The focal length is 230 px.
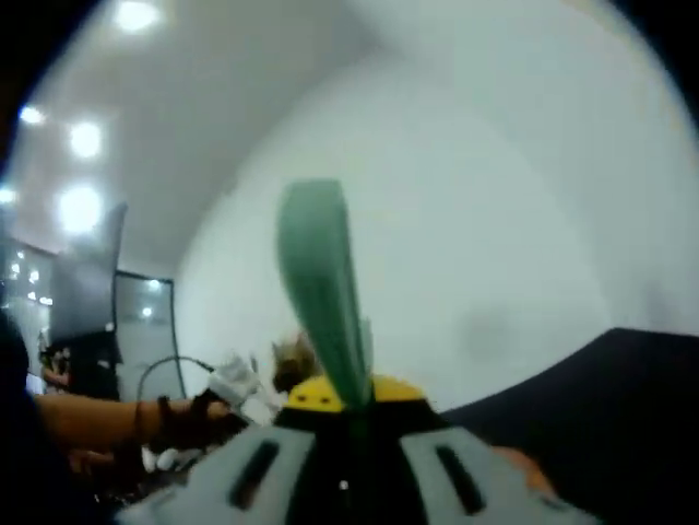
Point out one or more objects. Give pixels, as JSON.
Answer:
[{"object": "green plastic broom", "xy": [320, 287]}]

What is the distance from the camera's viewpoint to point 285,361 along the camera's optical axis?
719mm

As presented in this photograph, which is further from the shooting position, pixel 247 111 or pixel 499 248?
pixel 247 111

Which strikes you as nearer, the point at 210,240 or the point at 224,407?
the point at 224,407

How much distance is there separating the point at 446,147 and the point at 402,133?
0.604 feet

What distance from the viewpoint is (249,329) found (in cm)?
100.9

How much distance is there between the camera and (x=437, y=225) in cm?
61.1

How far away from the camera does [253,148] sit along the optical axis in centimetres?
137.5

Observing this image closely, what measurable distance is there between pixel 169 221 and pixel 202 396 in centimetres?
208.1

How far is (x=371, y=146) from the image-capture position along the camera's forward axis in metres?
0.79

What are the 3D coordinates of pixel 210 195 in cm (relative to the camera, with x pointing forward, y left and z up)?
(157.1, 123.9, 57.9)

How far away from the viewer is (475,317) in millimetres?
515

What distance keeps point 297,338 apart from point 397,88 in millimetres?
1088

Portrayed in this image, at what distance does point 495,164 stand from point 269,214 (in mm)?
992

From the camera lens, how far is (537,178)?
0.46 m

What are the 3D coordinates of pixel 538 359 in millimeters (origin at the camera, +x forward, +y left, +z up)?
(399, -445, -234)

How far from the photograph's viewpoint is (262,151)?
50.12 inches

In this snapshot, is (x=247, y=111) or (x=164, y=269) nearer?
(x=247, y=111)
